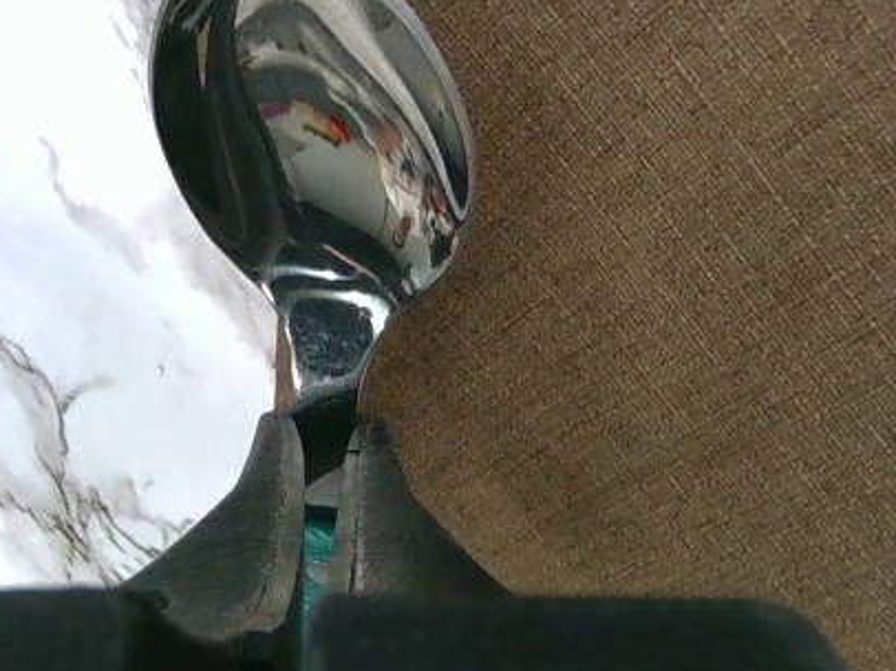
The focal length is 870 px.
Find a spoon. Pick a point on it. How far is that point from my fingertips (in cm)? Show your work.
Where the fingertips would meet: pixel (337, 435), depth ≈ 14.9 cm
Spoon: pixel (305, 96), depth ≈ 11.9 cm
Ahead = object depth - fingertip depth = 11.9 - 14.9 = -3.0 cm
Right of the fingertips ≈ -0.3 cm
Down from the fingertips ≈ -5.0 cm
Total distance = √(ahead² + right² + down²) = √((-3.0)² + (-0.3)² + (-5.0)²) = 5.8 cm
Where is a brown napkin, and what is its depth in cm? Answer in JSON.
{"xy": [747, 338], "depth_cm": 14.7}
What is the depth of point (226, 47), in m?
0.118
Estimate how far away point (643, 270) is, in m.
0.150
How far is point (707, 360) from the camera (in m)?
0.151
